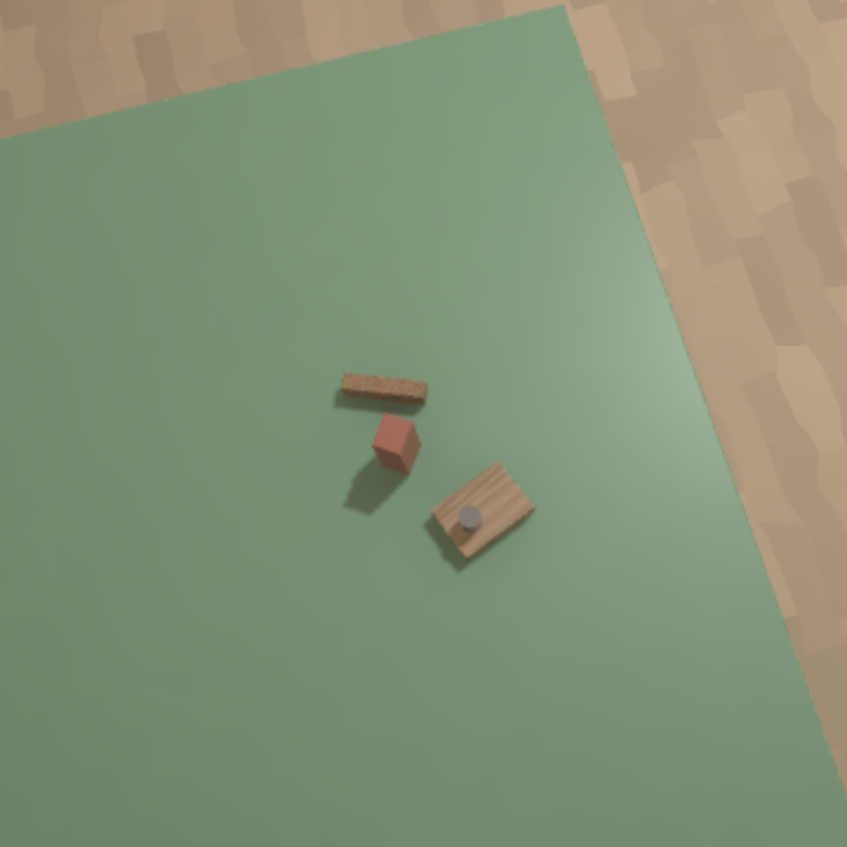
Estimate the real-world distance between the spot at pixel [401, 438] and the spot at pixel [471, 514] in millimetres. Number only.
72
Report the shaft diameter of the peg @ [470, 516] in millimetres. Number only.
16
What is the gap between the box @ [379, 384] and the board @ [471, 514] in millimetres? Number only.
72
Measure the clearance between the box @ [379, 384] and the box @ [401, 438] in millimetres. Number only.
27
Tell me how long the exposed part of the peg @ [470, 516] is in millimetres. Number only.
19
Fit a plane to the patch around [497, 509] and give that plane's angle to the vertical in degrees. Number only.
90
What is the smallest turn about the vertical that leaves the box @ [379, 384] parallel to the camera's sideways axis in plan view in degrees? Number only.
8
